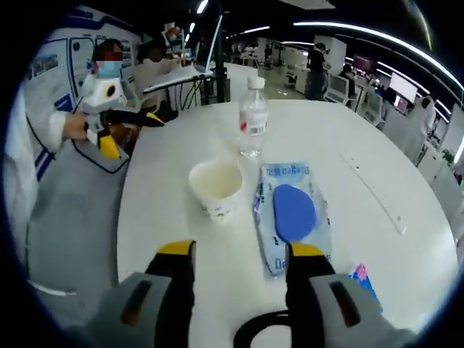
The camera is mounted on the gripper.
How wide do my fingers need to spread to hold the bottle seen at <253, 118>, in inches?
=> Approximately 2.2 in.
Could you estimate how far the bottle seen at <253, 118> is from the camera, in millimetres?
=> It's roughly 274 mm from the lens.
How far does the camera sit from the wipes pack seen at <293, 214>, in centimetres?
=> 23.3 cm from the camera.
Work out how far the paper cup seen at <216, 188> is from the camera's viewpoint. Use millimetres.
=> 228 mm from the camera.
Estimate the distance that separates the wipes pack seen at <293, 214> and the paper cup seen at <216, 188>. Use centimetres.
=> About 13.2 cm.
